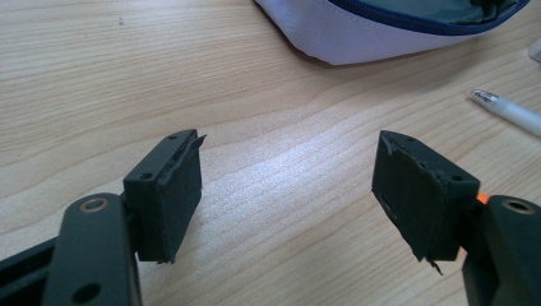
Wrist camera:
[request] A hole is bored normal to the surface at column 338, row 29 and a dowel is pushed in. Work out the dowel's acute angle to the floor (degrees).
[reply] ~1°
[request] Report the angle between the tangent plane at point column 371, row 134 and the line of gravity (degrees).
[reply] ~90°
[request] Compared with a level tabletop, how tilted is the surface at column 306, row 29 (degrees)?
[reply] ~87°
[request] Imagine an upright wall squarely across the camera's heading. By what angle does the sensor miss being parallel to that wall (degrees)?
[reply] ~58°
